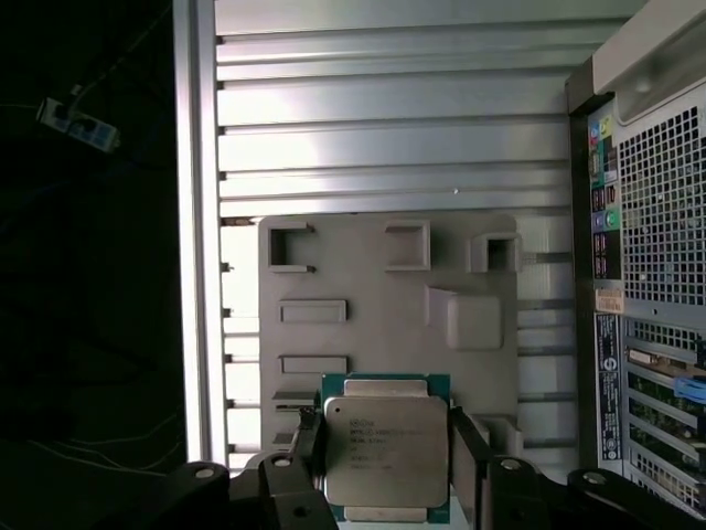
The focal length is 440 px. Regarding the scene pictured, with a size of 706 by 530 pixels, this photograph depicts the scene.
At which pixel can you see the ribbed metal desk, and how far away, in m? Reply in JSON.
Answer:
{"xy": [385, 131], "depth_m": 0.374}

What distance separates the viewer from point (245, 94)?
38.0 centimetres

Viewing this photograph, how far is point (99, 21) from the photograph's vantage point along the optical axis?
1204 mm

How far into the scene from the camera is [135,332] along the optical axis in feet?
3.972

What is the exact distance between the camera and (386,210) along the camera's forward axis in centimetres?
37.5

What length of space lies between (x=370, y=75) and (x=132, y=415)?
1.201 m

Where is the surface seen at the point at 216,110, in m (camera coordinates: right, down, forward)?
(-0.117, -0.142, 0.380)

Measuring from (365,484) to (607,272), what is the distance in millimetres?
273

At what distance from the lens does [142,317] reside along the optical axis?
120.9cm

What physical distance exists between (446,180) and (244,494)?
0.317 metres

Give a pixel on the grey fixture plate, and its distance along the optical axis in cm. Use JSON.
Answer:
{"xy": [385, 297], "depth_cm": 36.8}

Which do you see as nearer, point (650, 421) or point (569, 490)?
point (569, 490)

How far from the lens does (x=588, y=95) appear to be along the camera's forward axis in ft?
1.051

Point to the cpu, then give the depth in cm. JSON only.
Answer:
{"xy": [385, 446], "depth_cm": 15.0}

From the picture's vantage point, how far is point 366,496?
0.151 m

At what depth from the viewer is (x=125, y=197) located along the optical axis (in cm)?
120.3

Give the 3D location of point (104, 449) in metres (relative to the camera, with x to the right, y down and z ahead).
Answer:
(-0.702, 0.502, 1.232)

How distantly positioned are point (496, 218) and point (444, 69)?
135 millimetres

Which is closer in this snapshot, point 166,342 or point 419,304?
point 419,304
